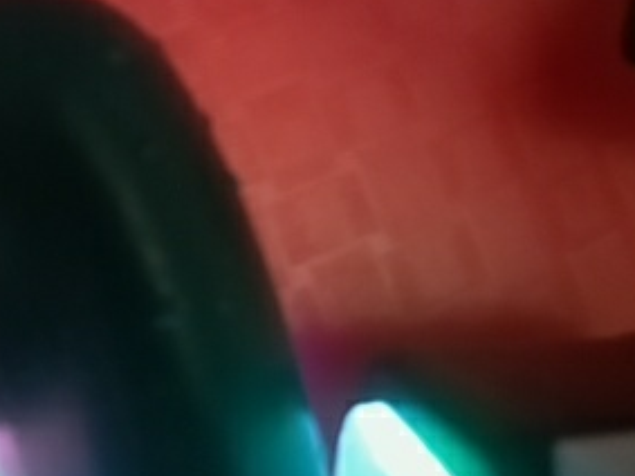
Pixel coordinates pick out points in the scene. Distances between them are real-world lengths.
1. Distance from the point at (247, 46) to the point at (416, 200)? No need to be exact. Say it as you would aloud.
twenty-one millimetres
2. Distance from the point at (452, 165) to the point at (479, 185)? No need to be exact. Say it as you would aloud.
three millimetres
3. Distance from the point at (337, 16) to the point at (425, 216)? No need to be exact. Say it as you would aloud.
twenty millimetres
